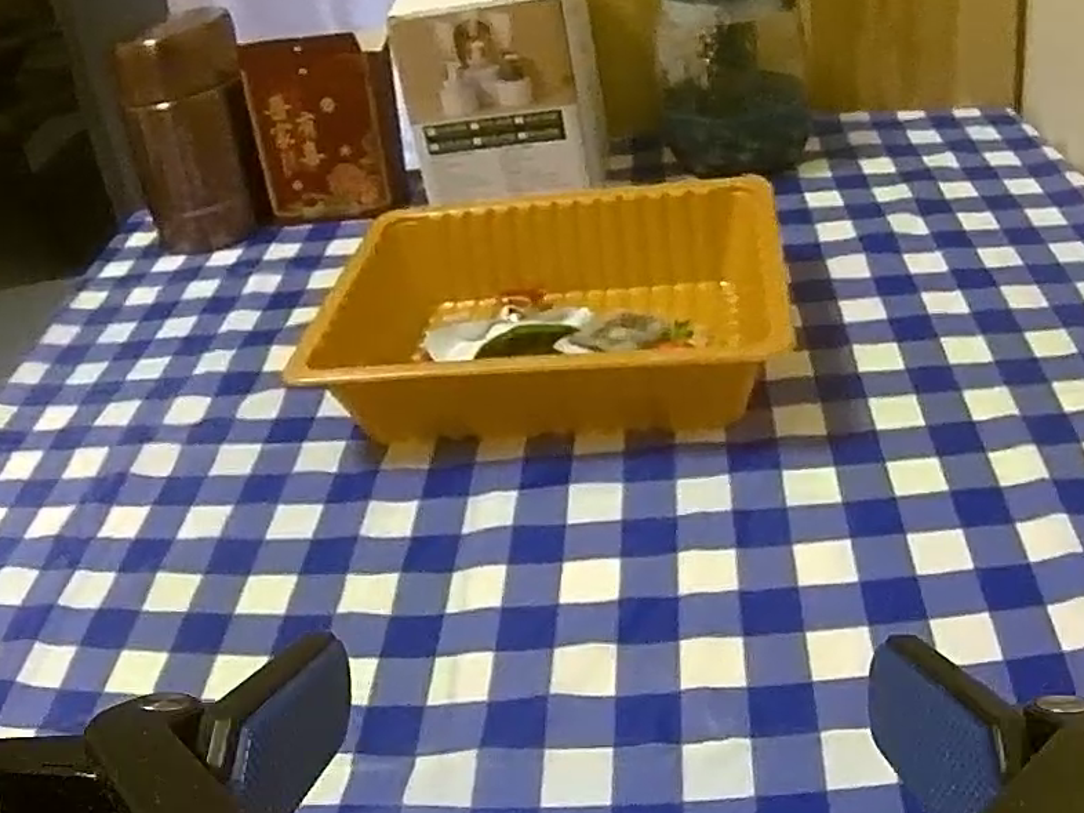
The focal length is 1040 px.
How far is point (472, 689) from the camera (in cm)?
43.7
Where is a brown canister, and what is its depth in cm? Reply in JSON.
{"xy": [171, 73], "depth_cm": 76.7}
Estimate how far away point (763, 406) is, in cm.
58.1
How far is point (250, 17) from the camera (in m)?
1.655
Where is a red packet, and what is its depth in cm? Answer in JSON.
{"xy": [317, 98], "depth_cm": 79.3}
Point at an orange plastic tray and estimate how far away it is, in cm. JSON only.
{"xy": [693, 254], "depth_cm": 69.1}
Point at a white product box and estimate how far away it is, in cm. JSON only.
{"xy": [493, 55], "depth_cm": 73.7}
